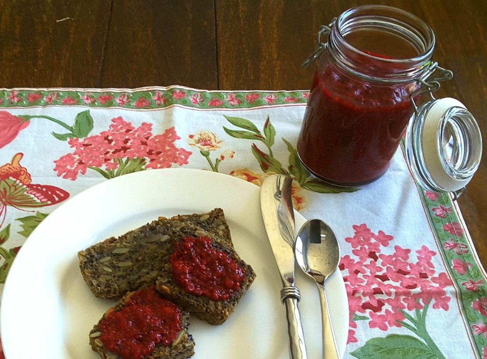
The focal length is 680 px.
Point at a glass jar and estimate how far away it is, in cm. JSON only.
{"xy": [376, 100], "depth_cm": 50.4}
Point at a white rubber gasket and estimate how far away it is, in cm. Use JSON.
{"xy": [434, 145], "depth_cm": 49.0}
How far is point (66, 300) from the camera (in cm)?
46.2
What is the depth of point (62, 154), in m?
0.563
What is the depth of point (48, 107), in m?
0.593
